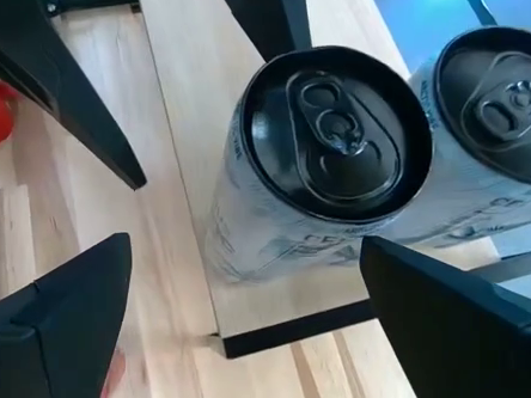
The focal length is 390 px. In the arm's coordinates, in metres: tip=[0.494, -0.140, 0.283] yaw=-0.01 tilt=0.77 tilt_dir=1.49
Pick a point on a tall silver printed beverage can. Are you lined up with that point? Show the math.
Tall silver printed beverage can: at (505, 89)
Where the gripper would land if lowered vertically: (220, 302)
Offset right in the picture ≈ 0.075 m
Offset up in the picture ≈ 0.045 m
Picture right, in the arm's axes = (cos(yaw), sin(yaw)) = (cos(-0.01), sin(-0.01)) = (1.000, -0.010)
Picture up, in the arm's axes = (-sin(yaw), cos(yaw)) = (0.010, 1.000)
Move = offset right * picture right + offset up * picture up = 0.075 * (1.000, -0.010) + 0.045 * (0.010, 1.000) = (0.075, 0.044) m
Target = tip + move = (0.494, -0.140) + (0.075, 0.044) = (0.569, -0.096) m
Length of the move = sqrt(0.075^2 + 0.044^2) = 0.087 m
Lined up (within 0.02 m)? 0.087 >= 0.02, so no
